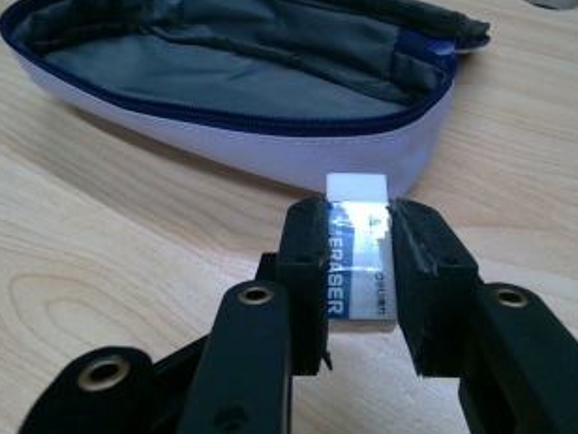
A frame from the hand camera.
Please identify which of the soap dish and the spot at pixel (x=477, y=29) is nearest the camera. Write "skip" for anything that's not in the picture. skip
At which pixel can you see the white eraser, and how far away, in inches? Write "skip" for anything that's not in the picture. (x=359, y=263), 3.9 in
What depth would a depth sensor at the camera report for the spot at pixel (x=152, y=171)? Approximately 8.3 in.
